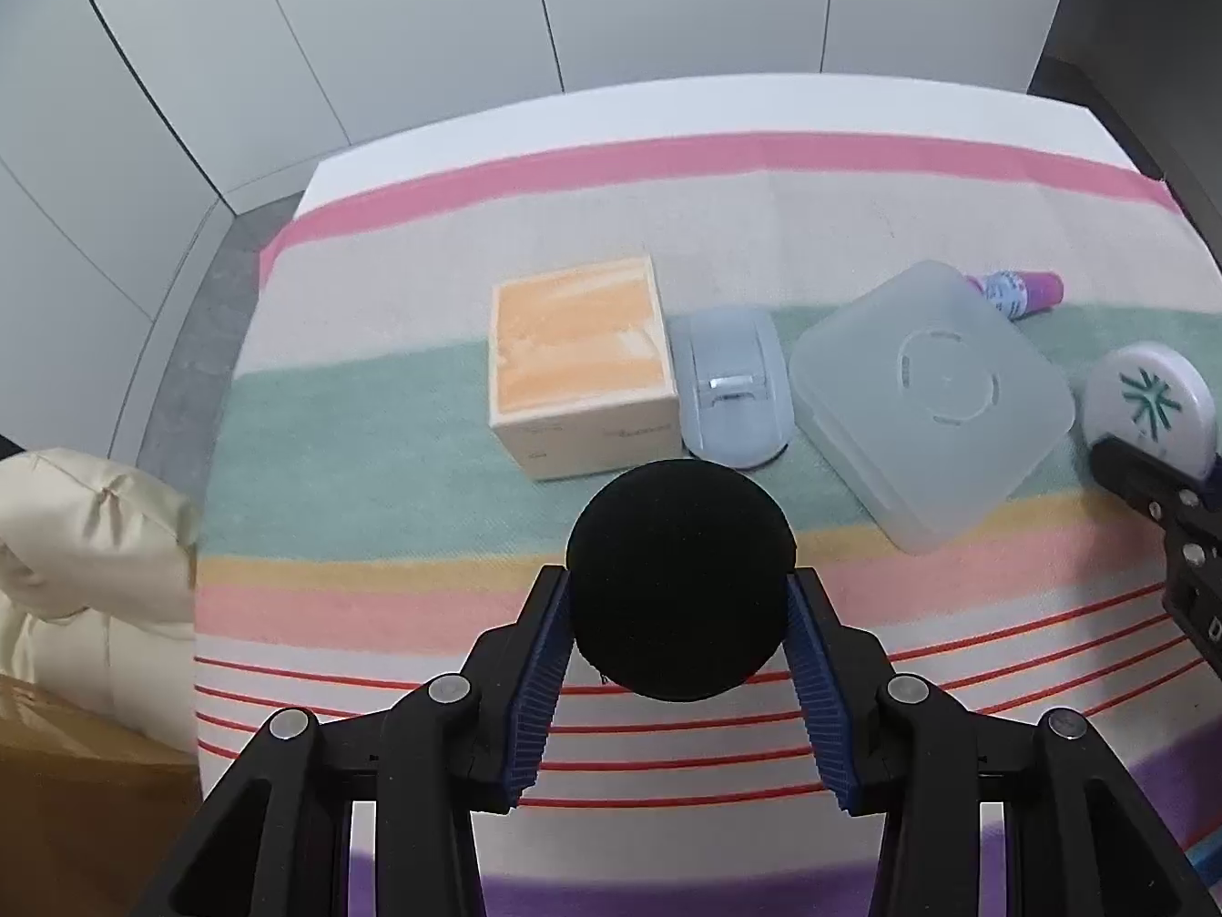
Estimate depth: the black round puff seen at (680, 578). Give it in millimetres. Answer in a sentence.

The depth of the black round puff seen at (680, 578) is 116 mm.

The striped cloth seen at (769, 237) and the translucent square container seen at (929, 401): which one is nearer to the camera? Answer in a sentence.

In the comparison between the striped cloth seen at (769, 237) and the translucent square container seen at (929, 401), the closer to the camera is the translucent square container.

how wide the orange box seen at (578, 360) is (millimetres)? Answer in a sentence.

The width across the orange box seen at (578, 360) works out to 50 mm.

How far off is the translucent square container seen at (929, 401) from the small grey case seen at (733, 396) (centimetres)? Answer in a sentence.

The Euclidean distance from the small grey case seen at (733, 396) to the translucent square container seen at (929, 401) measures 6.3 cm.

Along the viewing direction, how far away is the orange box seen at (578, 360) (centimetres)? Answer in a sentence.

The z-distance from the camera to the orange box seen at (578, 360) is 14.8 cm.

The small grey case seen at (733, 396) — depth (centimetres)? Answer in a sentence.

The distance between the lens and the small grey case seen at (733, 396) is 17.9 cm.

